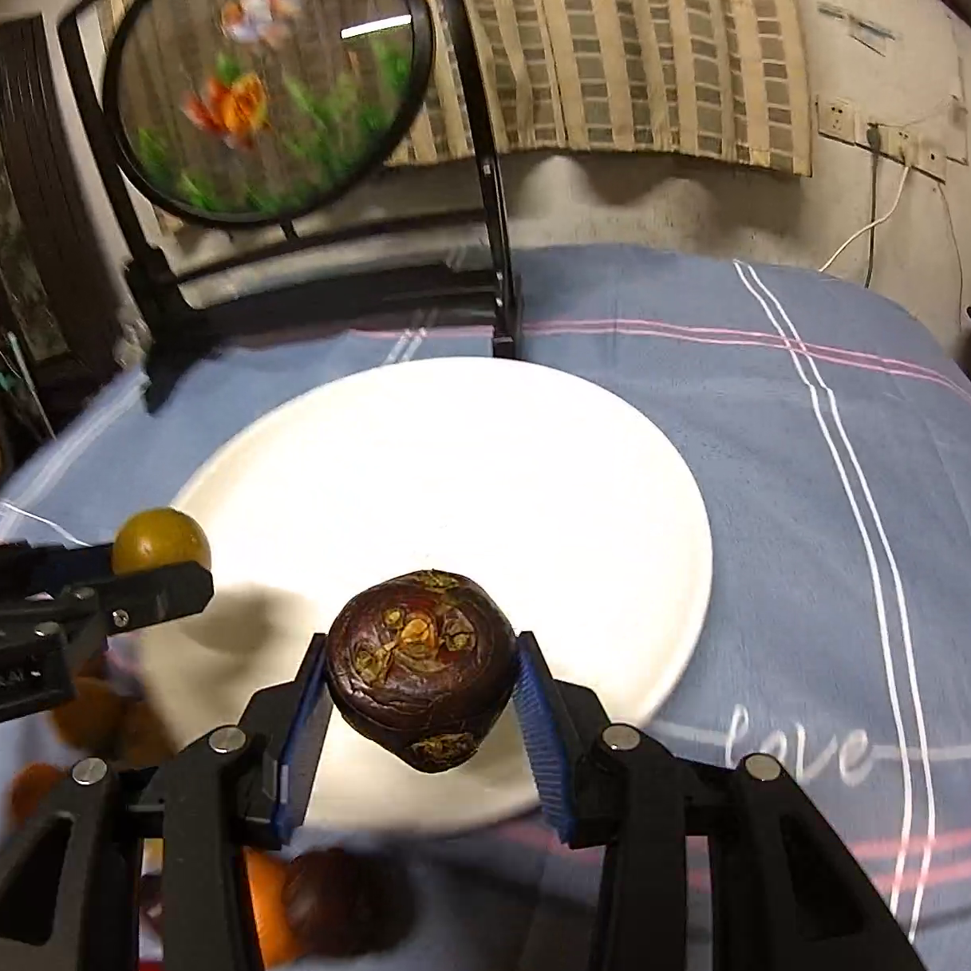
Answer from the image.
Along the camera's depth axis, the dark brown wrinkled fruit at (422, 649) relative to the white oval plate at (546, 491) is closer.
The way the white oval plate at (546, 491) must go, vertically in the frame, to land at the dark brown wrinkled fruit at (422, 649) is down.
